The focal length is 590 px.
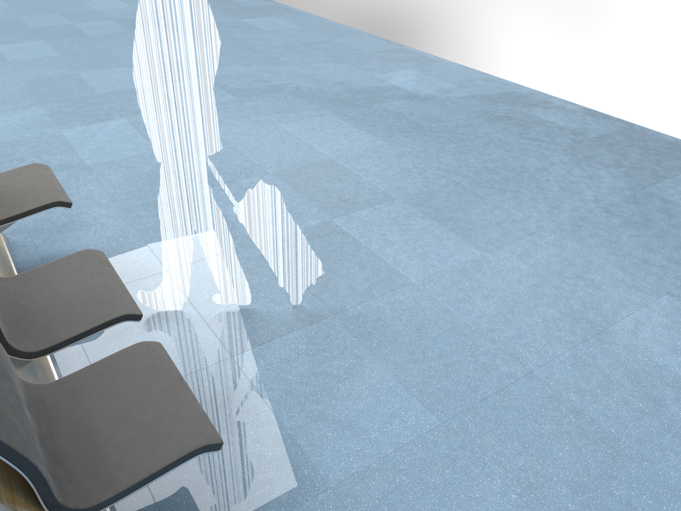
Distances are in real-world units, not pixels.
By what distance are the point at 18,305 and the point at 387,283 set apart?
1.59 meters

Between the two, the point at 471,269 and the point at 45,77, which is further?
the point at 45,77

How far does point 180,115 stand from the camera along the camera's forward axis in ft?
7.20

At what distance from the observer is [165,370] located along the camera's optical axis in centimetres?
179

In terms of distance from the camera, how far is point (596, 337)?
2.59m

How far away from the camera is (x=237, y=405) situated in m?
2.21

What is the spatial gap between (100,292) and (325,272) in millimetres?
1162

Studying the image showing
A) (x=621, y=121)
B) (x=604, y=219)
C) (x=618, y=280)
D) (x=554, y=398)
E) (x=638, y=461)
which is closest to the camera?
(x=638, y=461)

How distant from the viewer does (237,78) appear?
5666 mm

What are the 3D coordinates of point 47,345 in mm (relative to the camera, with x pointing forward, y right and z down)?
(1898, -943, 290)

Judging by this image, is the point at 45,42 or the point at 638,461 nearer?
the point at 638,461

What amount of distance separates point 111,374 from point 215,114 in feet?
3.31

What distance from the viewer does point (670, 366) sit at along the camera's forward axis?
8.03 ft

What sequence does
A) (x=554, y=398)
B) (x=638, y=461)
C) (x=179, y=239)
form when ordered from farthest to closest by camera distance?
(x=179, y=239)
(x=554, y=398)
(x=638, y=461)

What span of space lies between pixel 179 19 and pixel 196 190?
0.65 metres

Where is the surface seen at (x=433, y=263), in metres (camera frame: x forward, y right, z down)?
(3.05, 0.48, 0.04)

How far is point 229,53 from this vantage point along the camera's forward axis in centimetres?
644

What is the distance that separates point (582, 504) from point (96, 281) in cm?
183

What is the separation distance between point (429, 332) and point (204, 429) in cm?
125

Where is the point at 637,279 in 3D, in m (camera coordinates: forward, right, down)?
(2.98, 1.50, 0.12)

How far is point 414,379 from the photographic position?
2349 mm

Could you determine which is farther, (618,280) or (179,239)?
(618,280)

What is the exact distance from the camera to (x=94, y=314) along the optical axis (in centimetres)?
200
